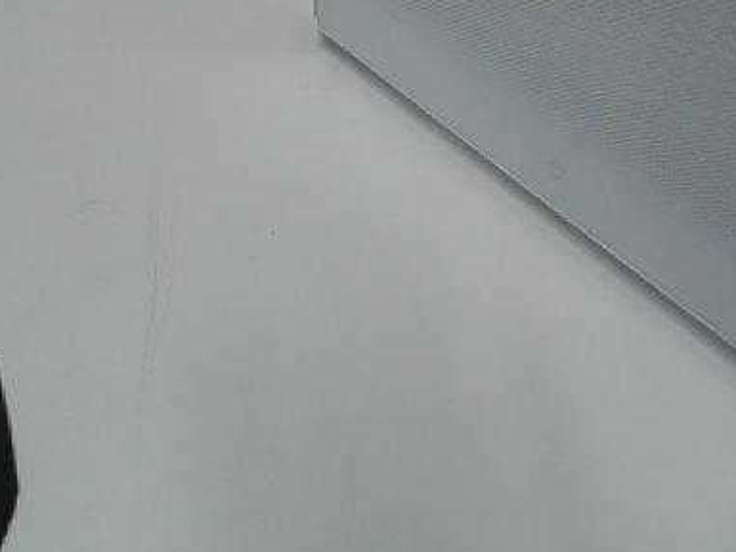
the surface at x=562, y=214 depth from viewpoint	45.1 cm
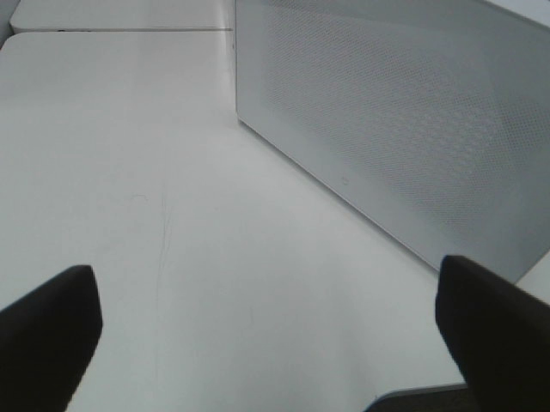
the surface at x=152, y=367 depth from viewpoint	34.0 cm
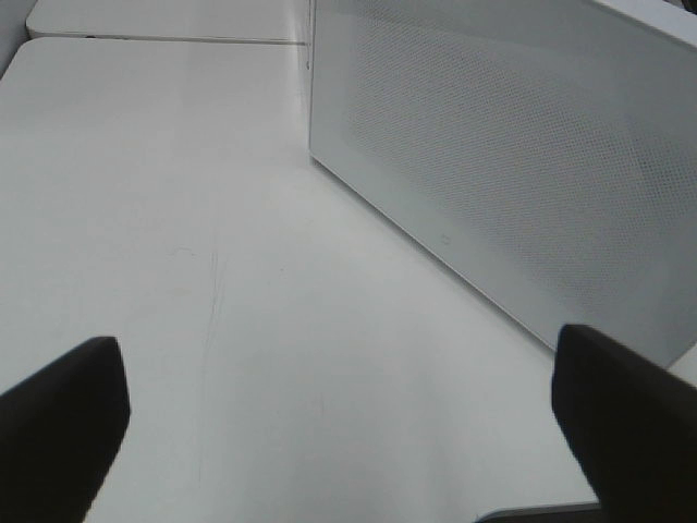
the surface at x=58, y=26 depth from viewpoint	70.4 cm
